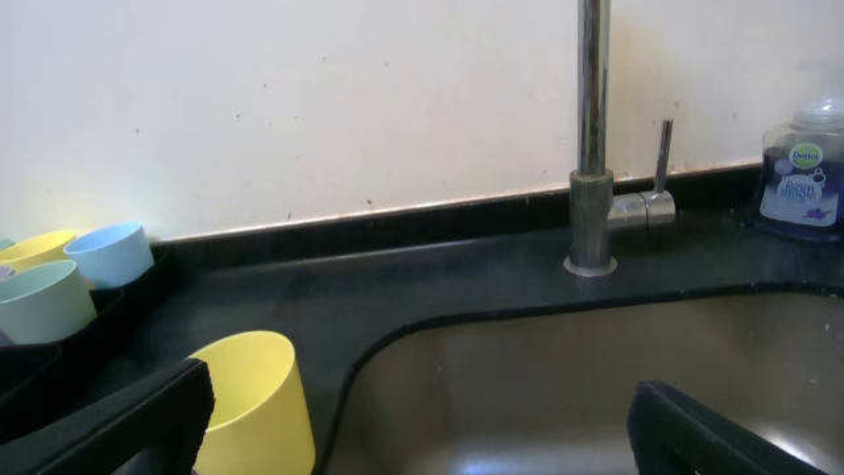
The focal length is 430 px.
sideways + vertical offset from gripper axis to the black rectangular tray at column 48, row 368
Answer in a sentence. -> Aligning the claw with the black rectangular tray at column 48, row 368 in the gripper's frame takes 30.0 cm left and 17.5 cm down.
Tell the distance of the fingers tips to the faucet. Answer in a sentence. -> The distance from the fingertips to the faucet is 32.3 cm.
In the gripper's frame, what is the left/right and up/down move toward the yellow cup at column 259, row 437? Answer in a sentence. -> Aligning the claw with the yellow cup at column 259, row 437 in the end effector's frame takes 8.4 cm left and 11.5 cm down.
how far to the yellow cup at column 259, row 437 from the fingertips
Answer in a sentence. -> From the end effector fingertips to the yellow cup at column 259, row 437 it is 16.1 cm.
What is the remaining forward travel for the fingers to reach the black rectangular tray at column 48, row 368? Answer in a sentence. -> The approach-axis offset between the TCP and the black rectangular tray is 17.8 cm.
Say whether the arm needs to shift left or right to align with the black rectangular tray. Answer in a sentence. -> To bring the tool in line with the black rectangular tray, nudge it left.
